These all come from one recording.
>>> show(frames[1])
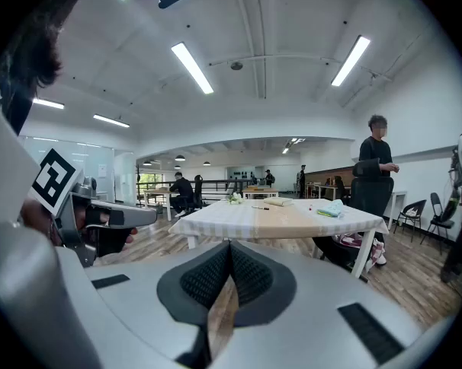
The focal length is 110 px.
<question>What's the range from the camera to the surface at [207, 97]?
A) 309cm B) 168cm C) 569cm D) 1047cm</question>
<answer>A) 309cm</answer>
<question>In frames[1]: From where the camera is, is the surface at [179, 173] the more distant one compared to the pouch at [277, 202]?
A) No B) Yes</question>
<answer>B) Yes</answer>
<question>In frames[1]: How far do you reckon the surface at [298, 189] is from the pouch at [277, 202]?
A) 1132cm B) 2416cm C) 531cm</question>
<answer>C) 531cm</answer>
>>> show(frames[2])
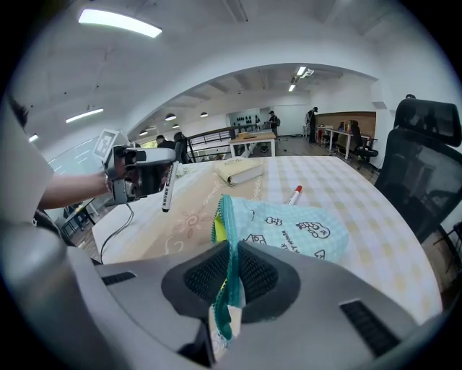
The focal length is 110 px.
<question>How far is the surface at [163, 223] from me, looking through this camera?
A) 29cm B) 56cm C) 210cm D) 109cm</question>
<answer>A) 29cm</answer>
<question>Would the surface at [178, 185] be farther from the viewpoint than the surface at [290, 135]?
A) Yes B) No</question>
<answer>B) No</answer>
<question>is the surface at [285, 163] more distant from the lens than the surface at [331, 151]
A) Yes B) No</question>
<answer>B) No</answer>
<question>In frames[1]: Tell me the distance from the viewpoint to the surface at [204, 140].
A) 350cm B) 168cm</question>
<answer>A) 350cm</answer>
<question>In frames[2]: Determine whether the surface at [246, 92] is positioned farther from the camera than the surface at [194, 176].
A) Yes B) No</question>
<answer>A) Yes</answer>
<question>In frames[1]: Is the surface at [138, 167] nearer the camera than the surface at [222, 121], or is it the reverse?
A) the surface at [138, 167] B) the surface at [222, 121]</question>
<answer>B) the surface at [222, 121]</answer>
